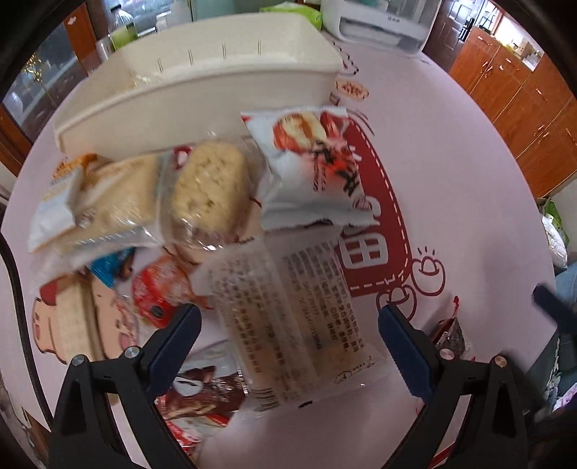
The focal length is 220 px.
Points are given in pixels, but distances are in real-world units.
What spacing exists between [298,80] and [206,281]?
0.160 metres

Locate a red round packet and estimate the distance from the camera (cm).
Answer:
(158,289), 12.2 cm

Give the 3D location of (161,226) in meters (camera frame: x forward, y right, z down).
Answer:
(0.130, -0.083, -0.012)

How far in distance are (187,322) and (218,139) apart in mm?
178

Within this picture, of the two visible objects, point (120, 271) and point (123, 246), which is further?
point (120, 271)

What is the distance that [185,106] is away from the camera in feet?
0.480

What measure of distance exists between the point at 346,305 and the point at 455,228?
0.559ft

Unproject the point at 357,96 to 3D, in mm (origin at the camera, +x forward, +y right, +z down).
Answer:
(247, 98, -206)

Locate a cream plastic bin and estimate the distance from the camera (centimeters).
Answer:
[201, 83], 12.7 centimeters

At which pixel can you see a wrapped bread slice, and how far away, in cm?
(115, 202), 12.5 cm

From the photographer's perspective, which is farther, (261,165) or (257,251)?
(261,165)

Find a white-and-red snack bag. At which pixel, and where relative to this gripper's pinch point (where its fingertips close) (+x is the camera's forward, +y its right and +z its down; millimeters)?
(314, 170), offset (12, 18, -85)

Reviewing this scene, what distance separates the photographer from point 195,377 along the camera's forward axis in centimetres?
11.6

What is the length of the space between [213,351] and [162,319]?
1.71 inches

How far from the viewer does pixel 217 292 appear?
4.58 inches

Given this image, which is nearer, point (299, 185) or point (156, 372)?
point (156, 372)

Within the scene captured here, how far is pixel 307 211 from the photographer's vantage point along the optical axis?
14.8cm

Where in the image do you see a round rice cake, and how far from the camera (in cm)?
[208,188], 14.8 cm

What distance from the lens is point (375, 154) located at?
0.209m

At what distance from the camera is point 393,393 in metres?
0.135

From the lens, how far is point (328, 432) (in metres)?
0.124

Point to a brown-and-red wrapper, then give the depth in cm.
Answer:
(201, 397), 11.2 cm

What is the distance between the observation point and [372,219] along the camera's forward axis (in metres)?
0.172
